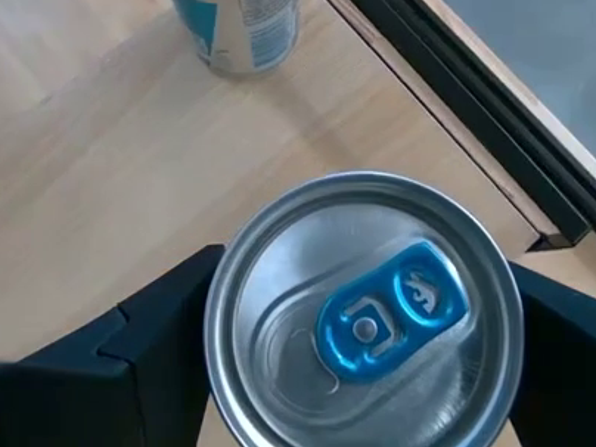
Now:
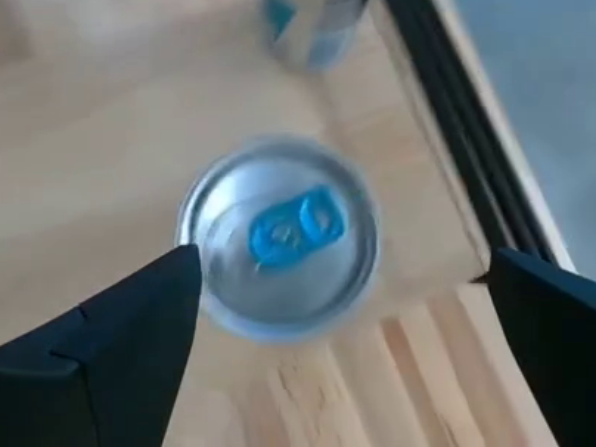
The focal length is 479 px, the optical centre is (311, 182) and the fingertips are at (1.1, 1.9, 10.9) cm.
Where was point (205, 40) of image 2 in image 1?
[137, 76]
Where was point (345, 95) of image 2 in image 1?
[313, 85]
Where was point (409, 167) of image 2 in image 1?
[413, 140]
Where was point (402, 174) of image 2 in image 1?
[409, 154]
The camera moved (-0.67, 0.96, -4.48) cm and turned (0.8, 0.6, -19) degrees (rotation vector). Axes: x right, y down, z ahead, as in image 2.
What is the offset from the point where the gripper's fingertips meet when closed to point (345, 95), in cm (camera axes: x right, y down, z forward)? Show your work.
Match in image 1: (313, 85)
Lens distortion: small
Corrected for the turn = (313, 85) rotated by (-0.8, -0.6, 19) degrees = (338, 97)
Parallax in x = 338 - 345 = -7 px, too small to triangulate
Depth ≈ 27.4 cm
Right of the camera = (x - centre x) · depth / focal length = (345 - 311) · 27.4 / 479 = 1.9 cm
Down from the camera = (y - centre y) · depth / focal length = (95 - 182) · 27.4 / 479 = -5.0 cm
Offset = (right, down, depth) - fingertips = (1.9, -5.0, 27.4) - (1.1, 1.9, 10.9) = (0.8, -6.9, 16.5) cm
Between the fingers? no
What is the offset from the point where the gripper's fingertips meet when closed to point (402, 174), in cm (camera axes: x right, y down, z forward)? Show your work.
Match in image 1: (409, 154)
Lens distortion: small
Corrected for the turn = (409, 154) rotated by (-0.8, -0.6, 19) degrees = (407, 193)
Parallax in y = 193 - 174 = 19 px
Pixels from centre = 193 - 182 = 11 px
Depth = (focal length · move down - pixels from centre · move ahead) / parallax = (479 · 0.96 - 11 · (-4.48)) / 19 = (459.84 - (-49.28)) / 19 = 509.12 / 19 = 26.8 cm
Right of the camera = (x - centre x) · depth / focal length = (402 - 311) · 26.8 / 479 = 5.1 cm
Down from the camera = (y - centre y) · depth / focal length = (174 - 182) · 26.8 / 479 = -0.4 cm
Offset = (right, down, depth) - fingertips = (5.1, -0.4, 26.8) - (1.1, 1.9, 10.9) = (4.0, -2.3, 15.9) cm
Between the fingers? no
